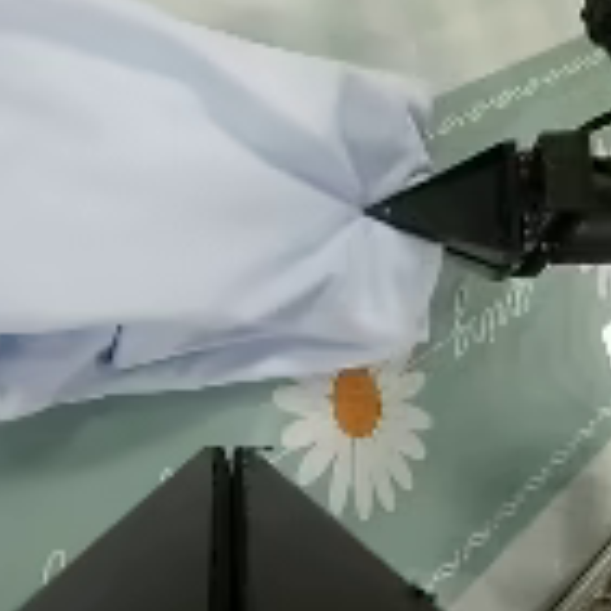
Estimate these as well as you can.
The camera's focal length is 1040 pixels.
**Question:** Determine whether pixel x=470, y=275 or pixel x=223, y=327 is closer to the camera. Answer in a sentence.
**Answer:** In this photo, of pixel x=470, y=275 and pixel x=223, y=327, the one closer to the camera is pixel x=223, y=327.

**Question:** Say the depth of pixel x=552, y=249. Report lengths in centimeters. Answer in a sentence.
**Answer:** Looking through the camera, pixel x=552, y=249 is about 49.1 cm away.

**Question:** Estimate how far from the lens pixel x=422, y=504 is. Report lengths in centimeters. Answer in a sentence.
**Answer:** Pixel x=422, y=504 sits 57.0 cm from the camera.

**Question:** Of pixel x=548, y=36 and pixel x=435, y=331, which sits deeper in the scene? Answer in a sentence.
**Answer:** As for pixel x=548, y=36 and pixel x=435, y=331, the farther away is pixel x=548, y=36.

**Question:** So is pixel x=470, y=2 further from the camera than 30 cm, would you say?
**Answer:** Yes

